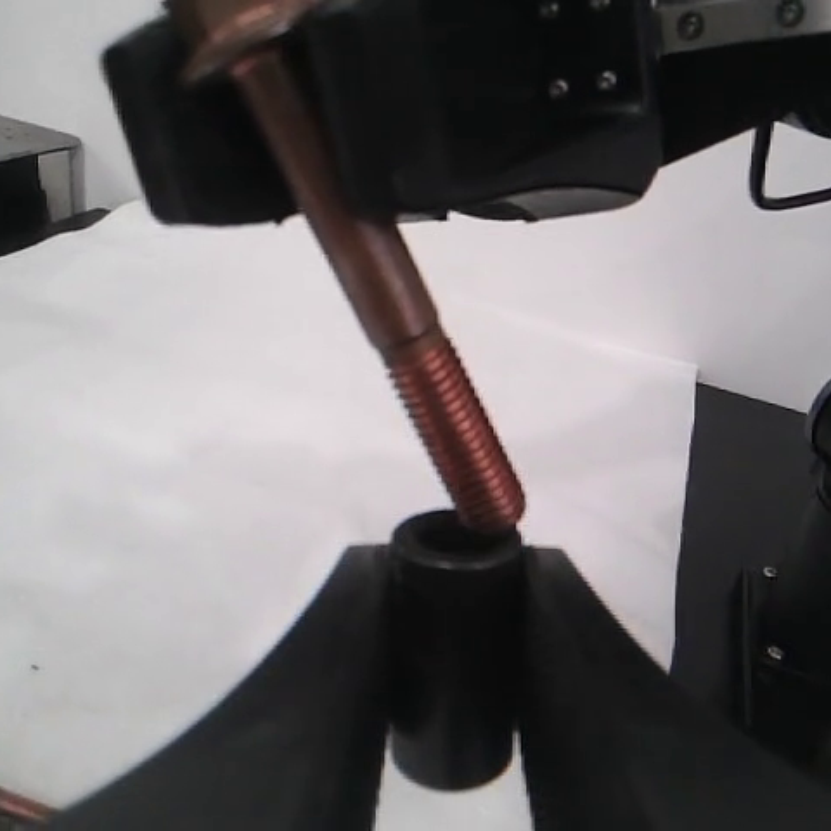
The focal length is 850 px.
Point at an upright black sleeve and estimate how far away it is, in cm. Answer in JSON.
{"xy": [454, 658], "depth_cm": 10.5}
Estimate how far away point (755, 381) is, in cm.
73.2
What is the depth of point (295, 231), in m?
0.86
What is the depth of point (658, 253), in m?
0.71
